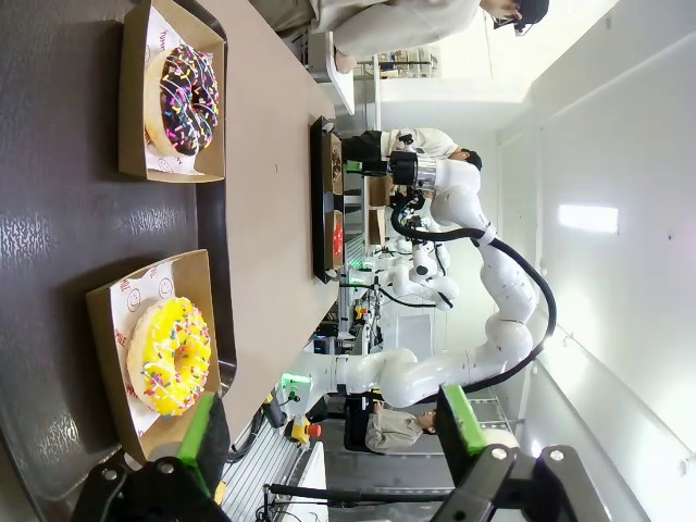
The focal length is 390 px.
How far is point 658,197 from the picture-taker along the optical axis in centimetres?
175.9

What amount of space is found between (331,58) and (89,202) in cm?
119.6

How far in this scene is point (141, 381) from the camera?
0.252 metres

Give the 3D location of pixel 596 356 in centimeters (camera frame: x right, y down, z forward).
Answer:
(192.9, 65.9, 250.0)

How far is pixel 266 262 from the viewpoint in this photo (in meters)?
0.612

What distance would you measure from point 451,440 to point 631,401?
2709mm

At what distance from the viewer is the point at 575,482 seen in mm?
77

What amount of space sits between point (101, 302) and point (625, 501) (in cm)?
283.5

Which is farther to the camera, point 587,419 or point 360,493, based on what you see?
point 587,419

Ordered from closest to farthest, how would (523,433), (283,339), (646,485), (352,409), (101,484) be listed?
(101,484)
(283,339)
(646,485)
(352,409)
(523,433)

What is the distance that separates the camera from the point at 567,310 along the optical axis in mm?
3091

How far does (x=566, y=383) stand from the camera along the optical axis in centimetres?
298.8

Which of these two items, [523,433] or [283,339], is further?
[523,433]

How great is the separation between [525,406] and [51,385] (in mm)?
4488

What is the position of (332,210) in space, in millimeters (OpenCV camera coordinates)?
(-21, -142, 948)

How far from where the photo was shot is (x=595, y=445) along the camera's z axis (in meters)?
2.271

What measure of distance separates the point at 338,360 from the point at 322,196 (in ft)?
1.548

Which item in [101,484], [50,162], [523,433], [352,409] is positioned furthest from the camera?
[523,433]

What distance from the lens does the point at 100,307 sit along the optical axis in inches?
8.54

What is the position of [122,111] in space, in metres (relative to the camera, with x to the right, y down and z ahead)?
(-0.157, -0.113, 0.237)

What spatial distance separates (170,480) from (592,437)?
10.537 feet

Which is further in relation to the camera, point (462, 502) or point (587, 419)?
point (587, 419)

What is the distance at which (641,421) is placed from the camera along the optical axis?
5.859 feet
